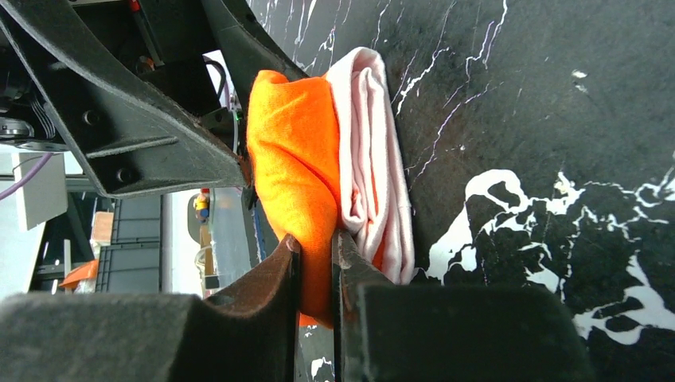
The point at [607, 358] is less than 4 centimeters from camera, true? nope
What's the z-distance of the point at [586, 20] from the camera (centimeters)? It's roughly 7.9 centimeters from the lens.
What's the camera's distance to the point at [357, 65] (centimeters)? Looks like 15.5 centimeters.
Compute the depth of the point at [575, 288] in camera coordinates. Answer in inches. It's roughly 3.2 inches from the lens.
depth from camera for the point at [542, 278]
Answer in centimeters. Maybe 8.8 centimeters.
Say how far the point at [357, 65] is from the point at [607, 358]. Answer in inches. 5.2 inches or so.
